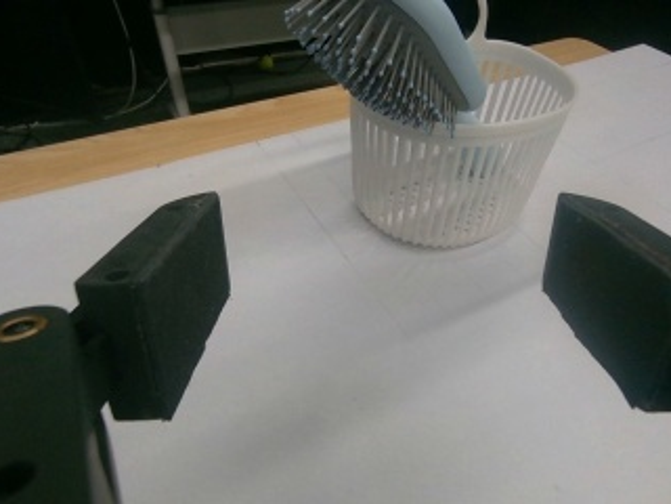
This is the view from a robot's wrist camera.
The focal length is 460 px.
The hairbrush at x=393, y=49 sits 17 cm from the camera.
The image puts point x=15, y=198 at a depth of 36 cm.
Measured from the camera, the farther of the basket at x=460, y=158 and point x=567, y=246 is the basket at x=460, y=158.
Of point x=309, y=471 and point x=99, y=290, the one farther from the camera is point x=309, y=471.
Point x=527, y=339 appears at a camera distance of 25 cm.
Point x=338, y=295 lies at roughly 27 cm from the camera.
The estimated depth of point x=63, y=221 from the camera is 31 cm.
